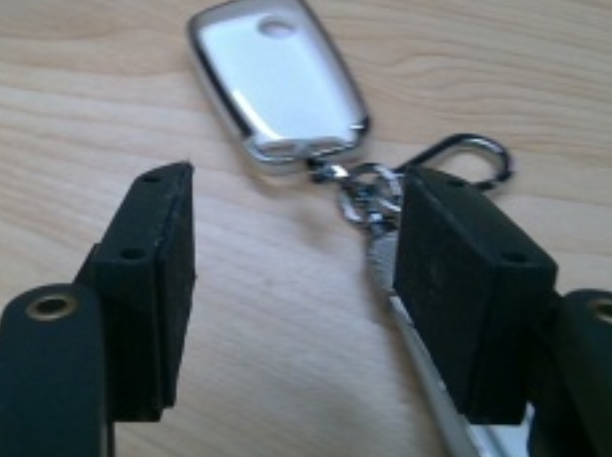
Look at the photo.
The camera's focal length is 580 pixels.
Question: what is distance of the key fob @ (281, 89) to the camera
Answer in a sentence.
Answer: From the viewpoint of this photo, the key fob @ (281, 89) is 17 cm away.

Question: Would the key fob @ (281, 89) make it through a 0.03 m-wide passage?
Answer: no

